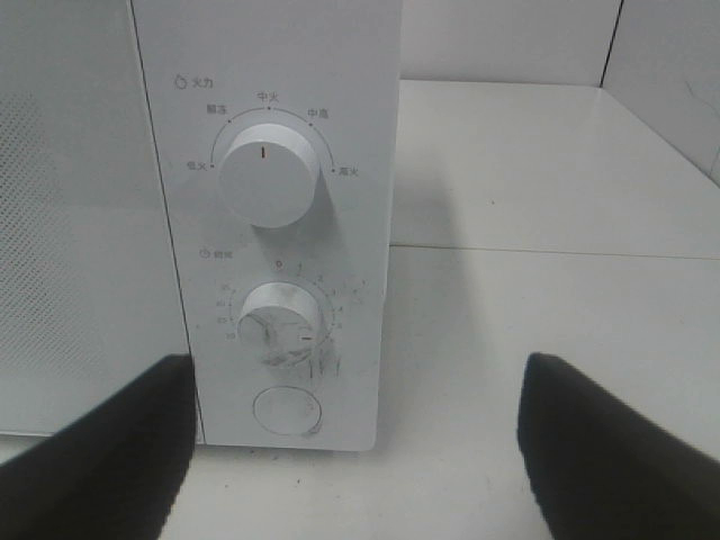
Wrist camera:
A string stretched from the spot at pixel (44, 46) to the spot at pixel (255, 172) would measure 88 millimetres.
Between the spot at pixel (542, 483) and the spot at pixel (485, 510), the one more in the foreground is the spot at pixel (542, 483).
The spot at pixel (605, 101) is at a depth of 989 millimetres.
Between the spot at pixel (255, 172) and the spot at pixel (718, 196), the one that lies farther from the camera is the spot at pixel (718, 196).
